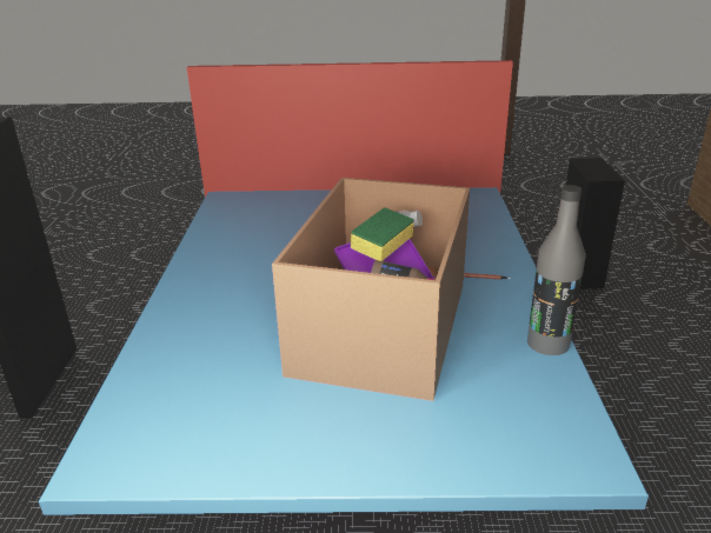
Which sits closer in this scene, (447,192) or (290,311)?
(290,311)

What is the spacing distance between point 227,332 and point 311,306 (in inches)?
10.94

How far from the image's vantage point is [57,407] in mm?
2151

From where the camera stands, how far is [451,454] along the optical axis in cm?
93.8

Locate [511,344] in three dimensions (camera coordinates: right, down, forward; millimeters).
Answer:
(284, 141, 1174)

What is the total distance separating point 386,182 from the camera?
1.29m

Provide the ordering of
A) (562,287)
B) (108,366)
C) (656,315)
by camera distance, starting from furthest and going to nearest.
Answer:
(656,315) > (108,366) > (562,287)

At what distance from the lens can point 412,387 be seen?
1040 mm

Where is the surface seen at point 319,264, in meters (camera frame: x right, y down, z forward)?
(-0.067, -0.004, 1.214)

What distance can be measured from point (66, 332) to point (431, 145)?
1495mm

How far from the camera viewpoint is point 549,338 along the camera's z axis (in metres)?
1.13

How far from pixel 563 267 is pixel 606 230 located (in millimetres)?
1707

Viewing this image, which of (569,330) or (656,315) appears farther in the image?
(656,315)

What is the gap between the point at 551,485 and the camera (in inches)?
34.80

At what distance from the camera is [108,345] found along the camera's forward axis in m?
2.46

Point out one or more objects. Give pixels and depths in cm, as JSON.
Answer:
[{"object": "sponge", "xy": [381, 233], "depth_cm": 115.3}, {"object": "bottle", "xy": [558, 280], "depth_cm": 107.0}]

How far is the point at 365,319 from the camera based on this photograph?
1001 millimetres

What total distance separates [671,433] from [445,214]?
1.23m
